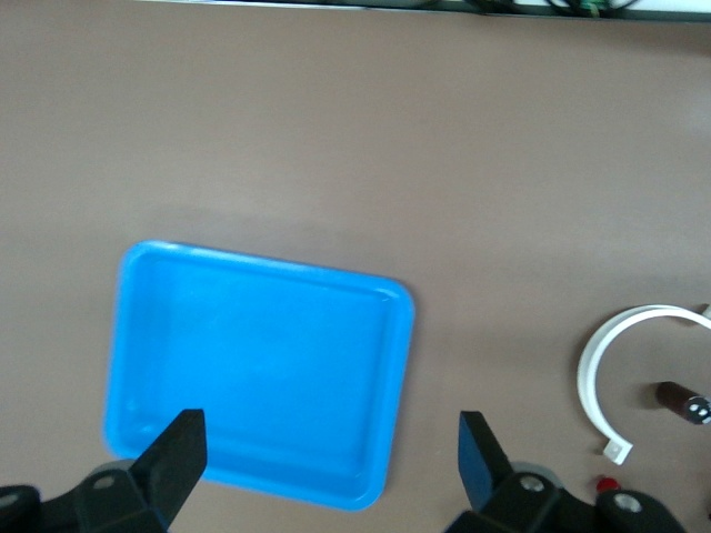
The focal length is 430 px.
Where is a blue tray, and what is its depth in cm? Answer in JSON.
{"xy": [290, 350], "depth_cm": 50.3}
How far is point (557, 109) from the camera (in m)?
0.460
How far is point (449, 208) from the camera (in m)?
0.477
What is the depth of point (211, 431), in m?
0.518
